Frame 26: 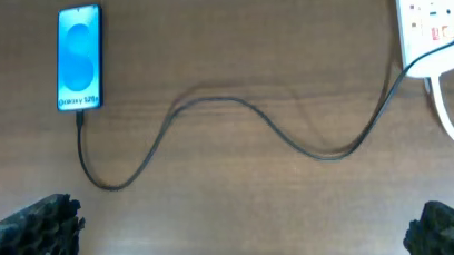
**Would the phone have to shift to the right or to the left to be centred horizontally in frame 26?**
Right.

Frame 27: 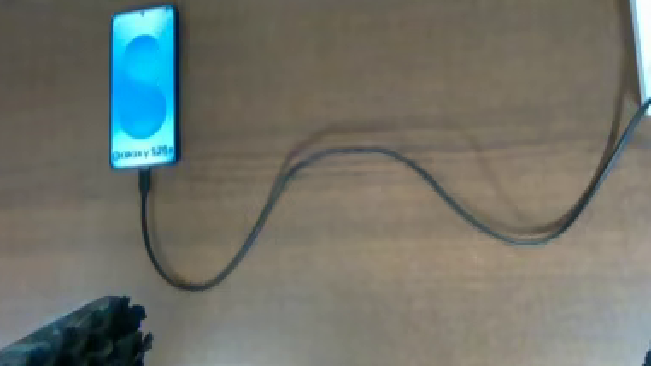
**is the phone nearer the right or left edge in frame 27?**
Left.

